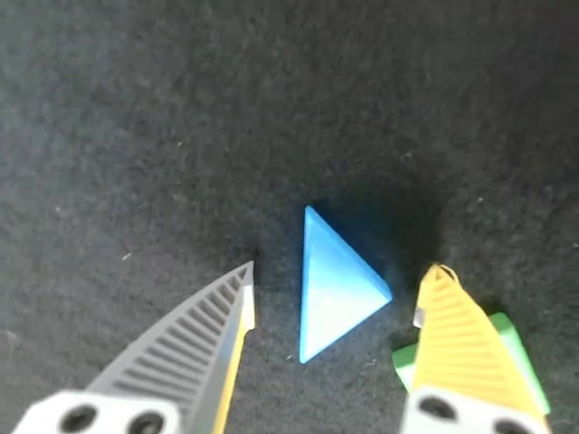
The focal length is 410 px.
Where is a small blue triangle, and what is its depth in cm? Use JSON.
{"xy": [336, 289], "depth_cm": 10.9}
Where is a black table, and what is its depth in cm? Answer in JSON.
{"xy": [182, 108], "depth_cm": 10.0}
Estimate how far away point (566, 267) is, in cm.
11.0
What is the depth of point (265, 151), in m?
0.103
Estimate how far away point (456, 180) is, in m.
0.102
